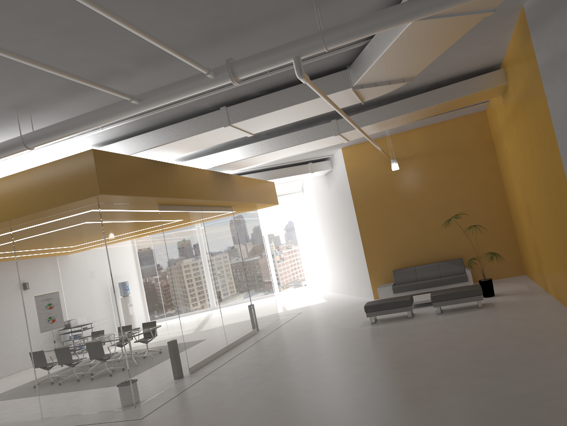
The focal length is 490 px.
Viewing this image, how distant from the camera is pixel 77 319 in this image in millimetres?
8012

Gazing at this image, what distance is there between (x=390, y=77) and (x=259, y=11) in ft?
8.82

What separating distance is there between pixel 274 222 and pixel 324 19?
1652 cm

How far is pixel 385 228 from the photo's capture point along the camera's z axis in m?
14.1

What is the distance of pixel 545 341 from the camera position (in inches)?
264

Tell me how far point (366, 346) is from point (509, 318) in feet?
8.16

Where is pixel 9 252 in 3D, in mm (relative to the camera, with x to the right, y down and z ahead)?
(-4726, 683, 8474)

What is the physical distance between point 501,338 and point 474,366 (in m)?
1.33

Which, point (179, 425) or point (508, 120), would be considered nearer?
point (179, 425)

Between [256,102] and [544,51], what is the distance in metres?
4.11

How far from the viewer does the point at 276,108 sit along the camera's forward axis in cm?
774

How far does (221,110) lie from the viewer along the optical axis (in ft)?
26.3

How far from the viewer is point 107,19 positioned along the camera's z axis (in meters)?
4.80

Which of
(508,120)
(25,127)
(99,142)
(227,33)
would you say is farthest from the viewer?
(508,120)

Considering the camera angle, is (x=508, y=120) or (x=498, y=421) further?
(x=508, y=120)

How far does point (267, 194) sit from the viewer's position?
1406 centimetres

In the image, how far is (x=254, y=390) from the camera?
23.8 ft

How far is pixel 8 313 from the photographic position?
334 inches

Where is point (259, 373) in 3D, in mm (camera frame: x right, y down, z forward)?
(-395, 2688, 8235)

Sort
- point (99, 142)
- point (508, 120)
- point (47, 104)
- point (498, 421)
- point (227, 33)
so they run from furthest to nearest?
point (508, 120)
point (99, 142)
point (47, 104)
point (227, 33)
point (498, 421)

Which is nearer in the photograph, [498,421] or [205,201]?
[498,421]

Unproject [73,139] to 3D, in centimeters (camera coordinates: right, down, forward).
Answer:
(-353, -123, 825)

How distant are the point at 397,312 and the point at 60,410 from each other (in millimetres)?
6610
